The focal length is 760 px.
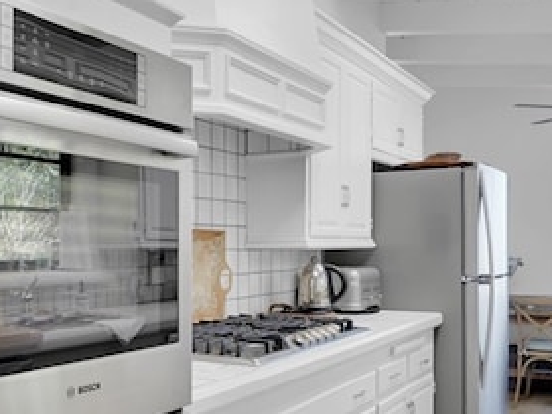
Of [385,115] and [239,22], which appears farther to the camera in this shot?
[385,115]

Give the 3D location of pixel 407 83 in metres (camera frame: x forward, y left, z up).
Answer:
(4.64, -0.78, 0.73)

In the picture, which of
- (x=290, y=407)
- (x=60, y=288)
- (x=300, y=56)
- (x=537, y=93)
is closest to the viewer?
(x=60, y=288)

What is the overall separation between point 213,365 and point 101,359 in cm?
86

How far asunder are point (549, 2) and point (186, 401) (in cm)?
406

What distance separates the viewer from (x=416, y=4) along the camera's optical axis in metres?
5.01

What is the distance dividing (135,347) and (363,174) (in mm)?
2640

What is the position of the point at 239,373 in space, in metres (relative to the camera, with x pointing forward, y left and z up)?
(2.04, 0.10, -0.45)

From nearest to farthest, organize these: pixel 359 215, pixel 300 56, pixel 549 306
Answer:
pixel 300 56, pixel 359 215, pixel 549 306

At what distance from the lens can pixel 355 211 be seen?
3.81 m

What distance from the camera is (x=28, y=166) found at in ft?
3.95

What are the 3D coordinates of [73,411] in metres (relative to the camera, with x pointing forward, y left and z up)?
(1.26, 0.34, -0.35)

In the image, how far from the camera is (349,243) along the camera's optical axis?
146 inches

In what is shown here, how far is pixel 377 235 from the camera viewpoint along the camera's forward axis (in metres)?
4.12

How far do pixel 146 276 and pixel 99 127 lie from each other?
342mm

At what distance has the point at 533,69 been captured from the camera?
637cm

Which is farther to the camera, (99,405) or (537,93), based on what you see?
(537,93)

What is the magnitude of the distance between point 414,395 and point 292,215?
3.42 feet

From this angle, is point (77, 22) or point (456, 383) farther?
point (456, 383)

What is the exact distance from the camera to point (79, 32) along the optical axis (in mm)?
1322

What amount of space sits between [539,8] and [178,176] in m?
3.89

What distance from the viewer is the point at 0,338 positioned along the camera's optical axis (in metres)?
1.14

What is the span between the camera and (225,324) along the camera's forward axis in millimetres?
2770
